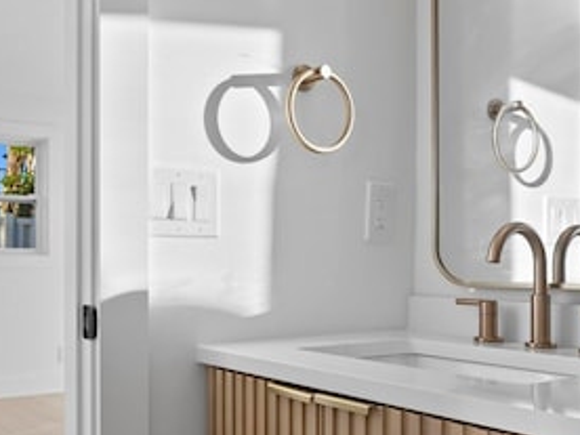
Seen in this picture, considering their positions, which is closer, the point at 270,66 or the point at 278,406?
the point at 278,406

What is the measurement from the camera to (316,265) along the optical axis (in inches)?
59.3

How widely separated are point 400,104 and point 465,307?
462 millimetres

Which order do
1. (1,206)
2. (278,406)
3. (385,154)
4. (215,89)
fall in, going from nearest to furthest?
(278,406) < (215,89) < (385,154) < (1,206)

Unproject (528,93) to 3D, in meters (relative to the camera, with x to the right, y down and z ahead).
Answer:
(0.44, -0.23, 1.53)

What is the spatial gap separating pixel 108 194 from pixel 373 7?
750mm

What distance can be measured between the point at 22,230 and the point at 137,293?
449 centimetres

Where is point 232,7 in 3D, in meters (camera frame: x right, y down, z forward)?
(-0.11, -0.39, 1.41)

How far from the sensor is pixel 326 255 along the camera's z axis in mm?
1526

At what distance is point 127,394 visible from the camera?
121 cm

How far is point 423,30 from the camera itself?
1717 millimetres

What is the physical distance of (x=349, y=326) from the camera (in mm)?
1555

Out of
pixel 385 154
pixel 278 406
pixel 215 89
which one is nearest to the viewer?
pixel 278 406

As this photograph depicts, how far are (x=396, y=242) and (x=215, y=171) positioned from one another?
1.61 feet

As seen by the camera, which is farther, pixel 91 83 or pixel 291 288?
pixel 291 288

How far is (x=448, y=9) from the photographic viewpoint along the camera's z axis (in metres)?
1.67

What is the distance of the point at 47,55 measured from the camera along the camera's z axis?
14.4 ft

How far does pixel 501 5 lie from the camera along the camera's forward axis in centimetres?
159

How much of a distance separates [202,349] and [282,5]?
69 cm

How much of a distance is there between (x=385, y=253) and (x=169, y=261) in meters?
0.54

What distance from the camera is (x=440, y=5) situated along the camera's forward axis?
1.68m

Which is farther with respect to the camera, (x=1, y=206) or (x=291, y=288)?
(x=1, y=206)

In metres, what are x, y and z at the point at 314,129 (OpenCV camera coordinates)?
(0.04, -0.17, 1.51)
